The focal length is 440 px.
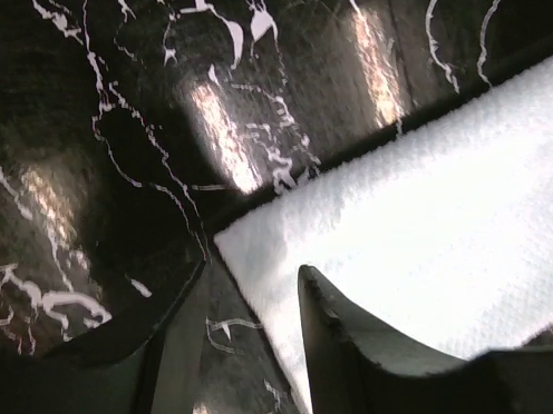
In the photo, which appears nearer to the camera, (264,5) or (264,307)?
(264,5)

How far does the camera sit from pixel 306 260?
174 millimetres

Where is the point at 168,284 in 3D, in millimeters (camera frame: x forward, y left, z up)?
(120, 30, -22)

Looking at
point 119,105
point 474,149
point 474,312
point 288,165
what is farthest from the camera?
point 474,312

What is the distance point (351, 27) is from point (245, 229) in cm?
8.5

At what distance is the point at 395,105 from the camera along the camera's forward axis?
0.180 meters

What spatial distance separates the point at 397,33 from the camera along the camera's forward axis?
17.1 cm

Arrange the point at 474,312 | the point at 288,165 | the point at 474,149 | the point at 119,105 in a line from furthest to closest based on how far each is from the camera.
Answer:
1. the point at 474,312
2. the point at 474,149
3. the point at 288,165
4. the point at 119,105

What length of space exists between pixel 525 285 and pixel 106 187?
20.1 cm

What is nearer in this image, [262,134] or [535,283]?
[262,134]

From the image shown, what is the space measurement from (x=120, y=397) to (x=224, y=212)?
0.115 meters

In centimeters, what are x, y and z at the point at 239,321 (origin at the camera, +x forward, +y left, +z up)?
(18.7, 1.6, -5.0)

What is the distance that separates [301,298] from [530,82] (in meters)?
0.139

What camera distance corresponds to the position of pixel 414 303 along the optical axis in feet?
0.672

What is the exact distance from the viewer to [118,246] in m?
0.160

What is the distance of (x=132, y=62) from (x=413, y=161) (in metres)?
0.116

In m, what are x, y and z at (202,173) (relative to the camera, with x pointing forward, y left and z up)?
(0.162, 0.028, 0.013)

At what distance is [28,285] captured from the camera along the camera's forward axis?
0.154 m

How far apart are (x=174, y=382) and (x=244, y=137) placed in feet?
0.314

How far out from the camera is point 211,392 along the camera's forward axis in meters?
0.194

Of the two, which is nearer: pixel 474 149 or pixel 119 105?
pixel 119 105

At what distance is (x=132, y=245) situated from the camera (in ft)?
0.530

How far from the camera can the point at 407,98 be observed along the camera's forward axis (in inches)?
7.11
